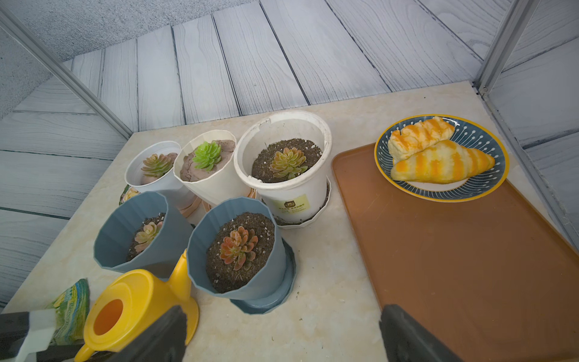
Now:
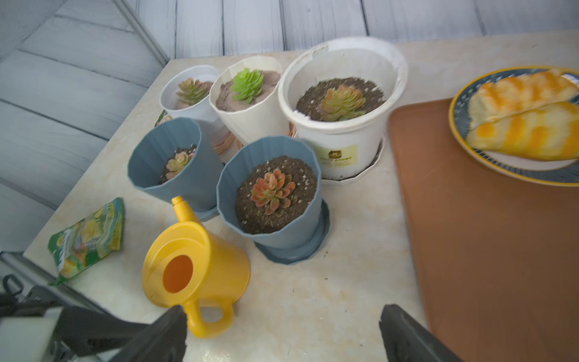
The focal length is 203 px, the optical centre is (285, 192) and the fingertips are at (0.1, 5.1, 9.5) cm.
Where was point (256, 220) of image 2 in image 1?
[227, 277]
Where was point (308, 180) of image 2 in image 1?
[269, 231]
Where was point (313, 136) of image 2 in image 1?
[268, 193]
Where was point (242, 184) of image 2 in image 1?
[210, 244]
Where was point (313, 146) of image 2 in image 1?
[270, 201]
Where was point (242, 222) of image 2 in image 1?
[213, 282]
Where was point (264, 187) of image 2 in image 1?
[231, 245]
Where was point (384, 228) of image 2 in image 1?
[343, 259]
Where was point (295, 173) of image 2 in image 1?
[257, 227]
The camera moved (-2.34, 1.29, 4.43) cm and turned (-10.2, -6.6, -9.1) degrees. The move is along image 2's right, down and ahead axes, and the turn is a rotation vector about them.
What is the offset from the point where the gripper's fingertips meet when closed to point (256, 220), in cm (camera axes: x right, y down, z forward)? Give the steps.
Match in image 1: (227, 277)
Lens distortion: small, but non-square pixels can throw off triangulation
Depth by eye ≈ 26.6 cm
Right of the camera ≈ -3.8 cm
Down from the camera ≈ 3.4 cm
Offset = (right, down, depth) - fingertips = (-3.8, 3.4, 26.6) - (0.1, 5.1, 9.5) = (-3.9, -1.7, 17.1) cm
Is that point where the fingertips would close? no
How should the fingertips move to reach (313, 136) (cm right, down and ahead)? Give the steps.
Match in image 1: (268, 193)
Lens distortion: small, but non-square pixels can throw off triangulation
Depth by eye ≈ 27.6 cm
Right of the camera ≈ 3.8 cm
Down from the camera ≈ -7.1 cm
Offset = (right, down, depth) - fingertips = (3.8, -7.1, 27.6) - (0.1, 5.1, 9.5) = (3.7, -12.2, 18.1) cm
Is that point where the fingertips would close? no
